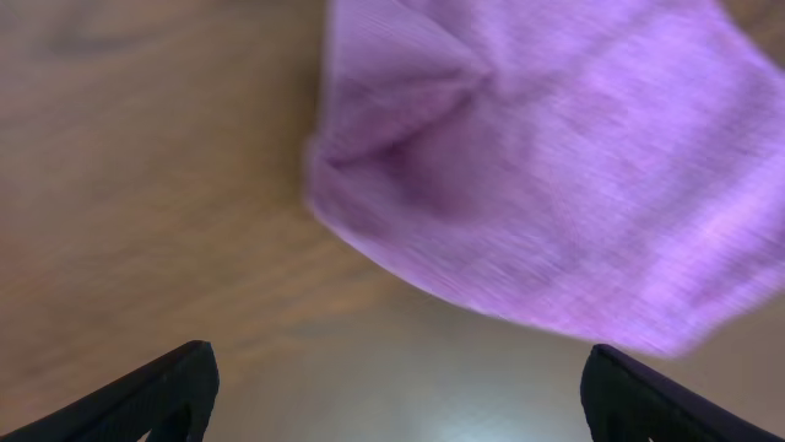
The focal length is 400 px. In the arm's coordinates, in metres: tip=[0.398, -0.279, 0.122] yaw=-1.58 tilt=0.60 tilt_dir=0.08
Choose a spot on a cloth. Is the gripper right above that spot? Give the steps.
Cloth: at (546, 166)
Going straight down, the gripper lands at: (407, 313)
Gap right in the image ≈ 0.076 m
Gap up in the image ≈ 0.081 m
Image right, in the arm's axes = (cos(yaw), sin(yaw)) = (cos(-1.58), sin(-1.58)) = (-0.009, -1.000)
Image up, in the arm's axes = (-sin(yaw), cos(yaw)) = (1.000, -0.009)
Move = gap right × image right + gap up × image up = 0.076 × (-0.009, -1.000) + 0.081 × (1.000, -0.009) = (0.080, -0.077) m
Target = tip + move = (0.398, -0.279) + (0.080, -0.077) = (0.478, -0.356) m
Distance to move = √(0.080² + (-0.077)²) = 0.111 m
Lined up (within 0.02 m)? 0.111 ≥ 0.02, so no
